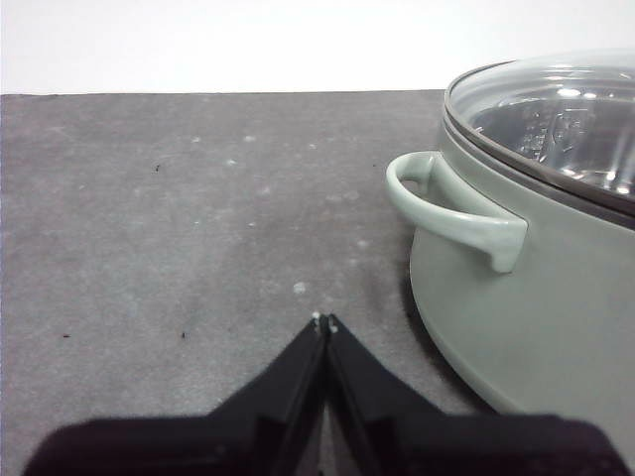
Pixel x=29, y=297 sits 315mm from the camera.
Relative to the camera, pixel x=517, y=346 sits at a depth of 195mm.
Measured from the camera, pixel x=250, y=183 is 462mm away.
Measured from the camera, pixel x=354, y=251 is 364mm away.
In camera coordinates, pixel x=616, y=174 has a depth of 320mm.
